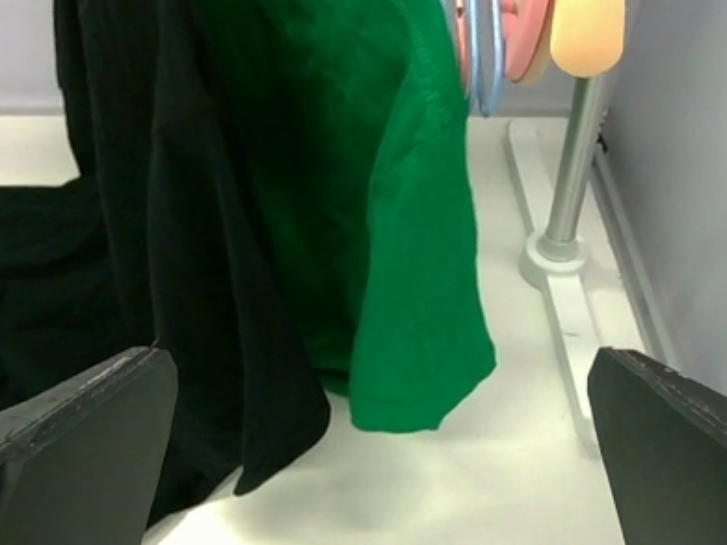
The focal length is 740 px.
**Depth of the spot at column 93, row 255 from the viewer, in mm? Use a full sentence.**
The distance from the camera to the spot at column 93, row 255 is 620 millimetres.

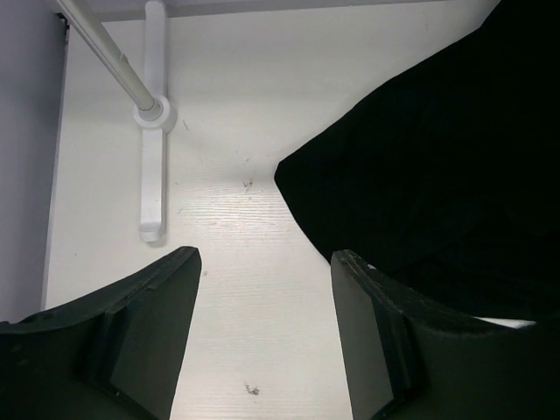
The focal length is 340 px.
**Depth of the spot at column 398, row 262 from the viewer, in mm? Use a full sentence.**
The distance from the camera to the spot at column 398, row 262 is 433 millimetres.

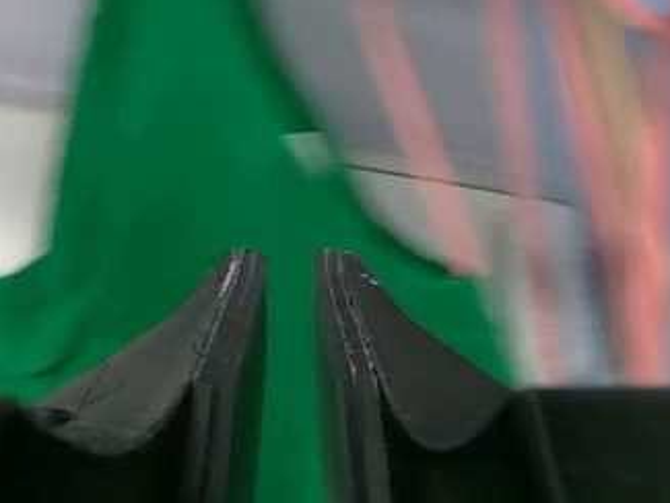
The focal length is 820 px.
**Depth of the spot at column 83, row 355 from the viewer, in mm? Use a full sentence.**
The distance from the camera to the spot at column 83, row 355 is 595 millimetres.

